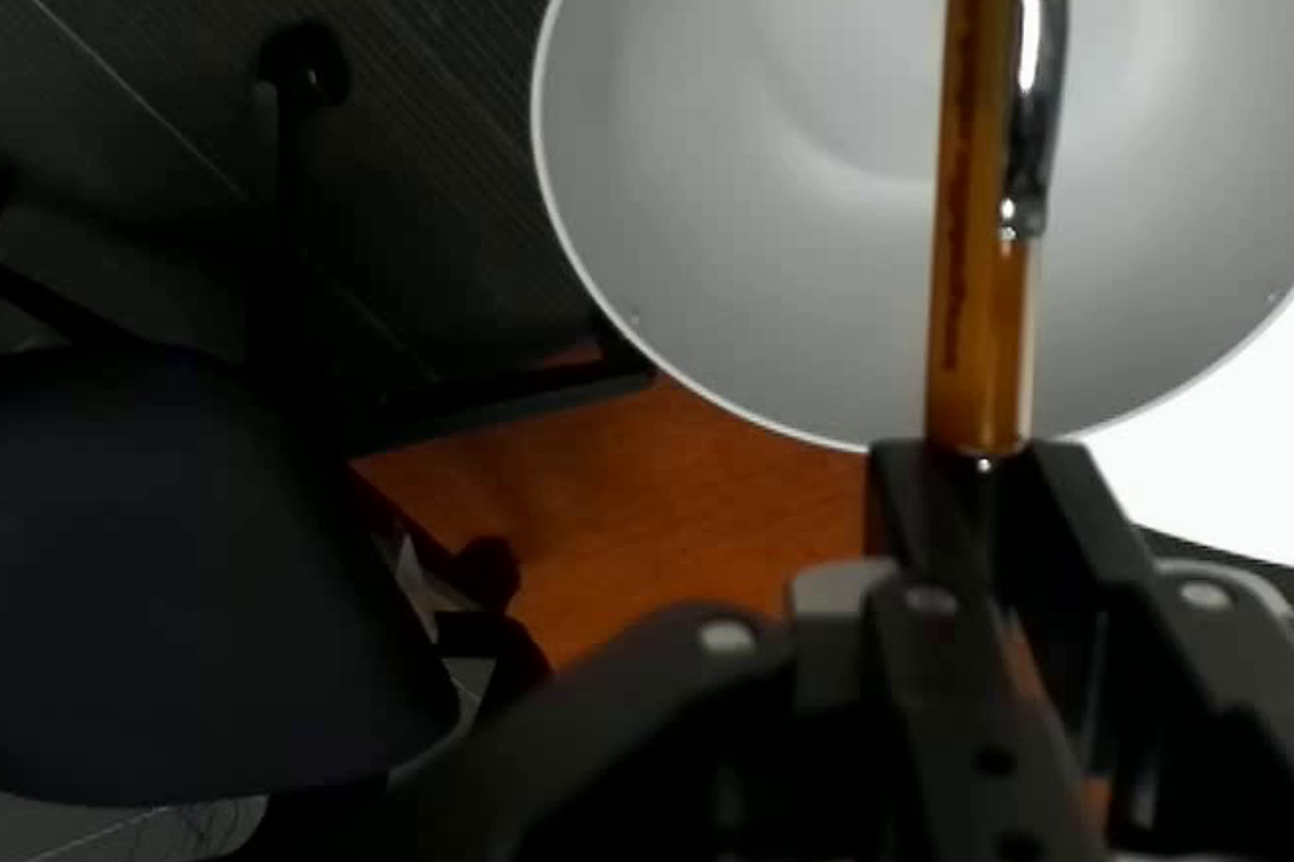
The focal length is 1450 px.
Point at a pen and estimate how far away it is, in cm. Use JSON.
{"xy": [983, 137], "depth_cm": 15.5}
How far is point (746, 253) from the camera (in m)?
0.36
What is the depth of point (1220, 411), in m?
0.43
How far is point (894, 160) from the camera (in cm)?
37.3
